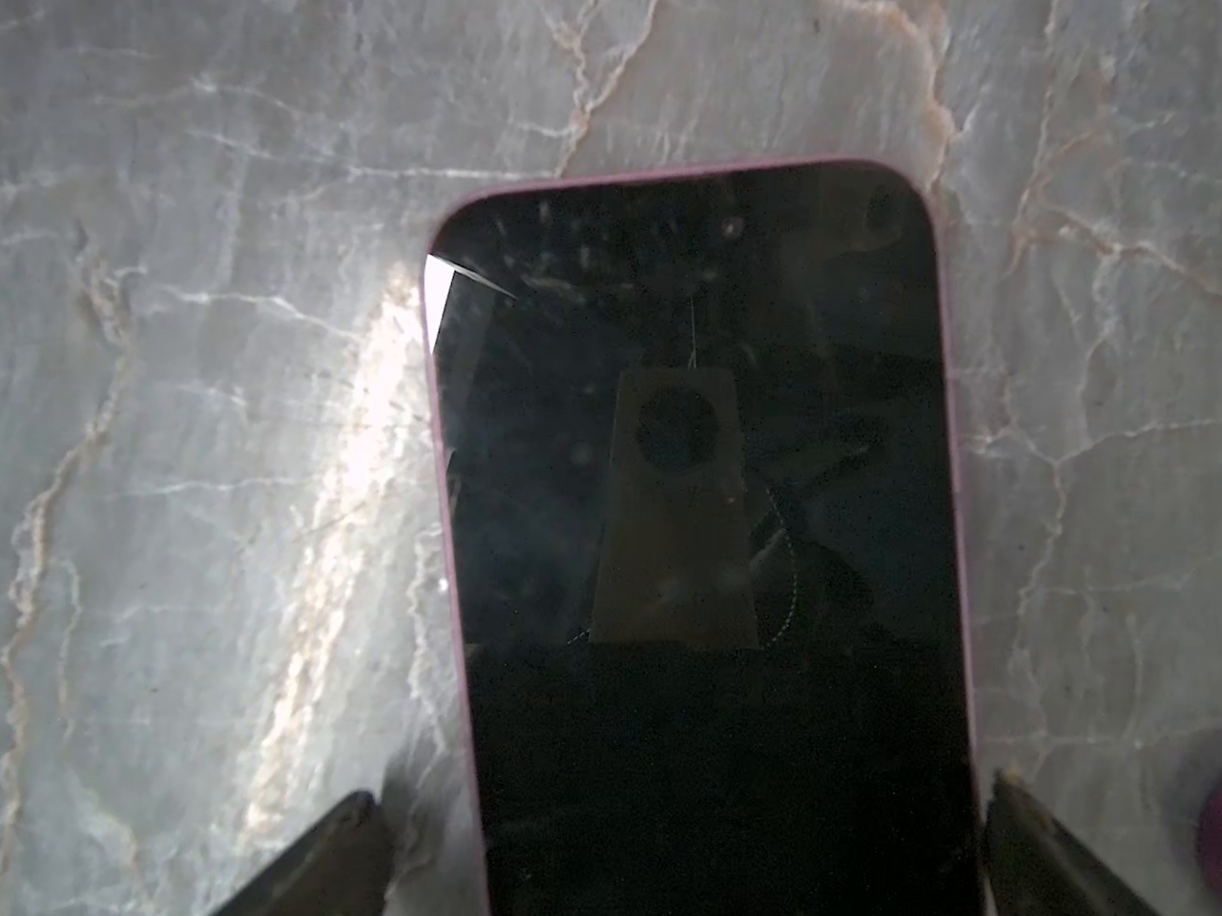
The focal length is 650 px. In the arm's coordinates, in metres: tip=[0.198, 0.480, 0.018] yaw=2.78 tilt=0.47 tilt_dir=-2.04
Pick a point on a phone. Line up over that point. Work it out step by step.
Phone: at (691, 379)
Where the gripper would land: (672, 821)
Gap right in the picture ~ 0.002 m
Gap up in the picture ~ 0.062 m
Picture right, in the arm's axes = (cos(yaw), sin(yaw)) = (cos(2.78), sin(2.78)) = (-0.935, 0.354)
Picture up, in the arm's axes = (-sin(yaw), cos(yaw)) = (-0.354, -0.935)
Move = gap right * picture right + gap up * picture up = 0.002 * (-0.935, 0.354) + 0.062 * (-0.354, -0.935) = (-0.024, -0.057) m
Goal = tip + move = (0.198, 0.480) + (-0.024, -0.057) = (0.174, 0.423) m
Length of the move = sqrt((-0.024)**2 + (-0.057)**2) = 0.062 m
Lined up already (within 0.02 m)? 0.062 >= 0.02, so no
